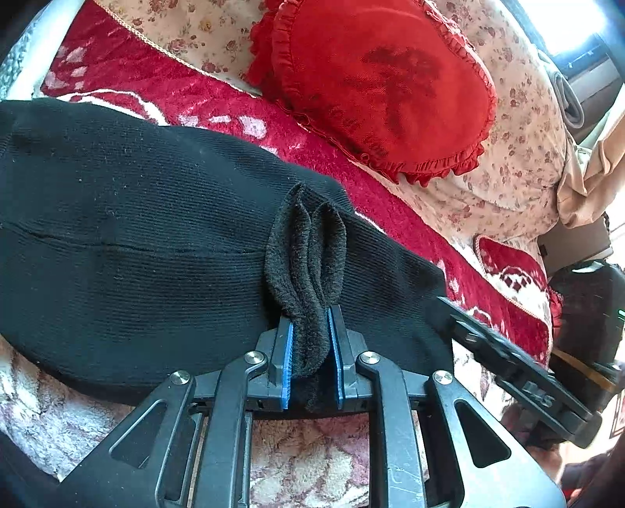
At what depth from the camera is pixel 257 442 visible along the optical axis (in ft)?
0.34

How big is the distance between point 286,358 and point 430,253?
0.25 metres

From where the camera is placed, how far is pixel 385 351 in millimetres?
138

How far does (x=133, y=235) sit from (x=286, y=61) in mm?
268

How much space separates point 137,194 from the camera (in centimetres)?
8.8

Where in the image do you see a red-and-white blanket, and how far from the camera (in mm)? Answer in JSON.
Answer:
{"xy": [219, 106], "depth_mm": 176}

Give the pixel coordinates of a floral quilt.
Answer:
(516, 149)

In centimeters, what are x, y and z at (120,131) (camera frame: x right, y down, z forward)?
(-10.0, -6.6, 8.5)

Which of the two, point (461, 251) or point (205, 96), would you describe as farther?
point (461, 251)

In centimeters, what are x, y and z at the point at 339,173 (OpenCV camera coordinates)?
(3.0, -8.1, 22.5)

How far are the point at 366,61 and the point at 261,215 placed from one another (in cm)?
24.3

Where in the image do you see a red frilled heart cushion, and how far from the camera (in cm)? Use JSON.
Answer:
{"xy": [383, 86], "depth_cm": 23.2}

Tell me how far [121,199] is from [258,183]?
0.250 feet

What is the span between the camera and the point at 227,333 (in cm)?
10.0

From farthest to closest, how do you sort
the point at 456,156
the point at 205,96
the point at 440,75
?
1. the point at 456,156
2. the point at 440,75
3. the point at 205,96

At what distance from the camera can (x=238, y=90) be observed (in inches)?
8.27

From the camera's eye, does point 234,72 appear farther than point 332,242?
Yes

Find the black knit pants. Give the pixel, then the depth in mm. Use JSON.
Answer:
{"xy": [129, 242], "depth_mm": 82}

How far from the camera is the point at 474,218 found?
0.50m

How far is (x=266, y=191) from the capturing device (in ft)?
0.43

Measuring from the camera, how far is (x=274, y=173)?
139mm
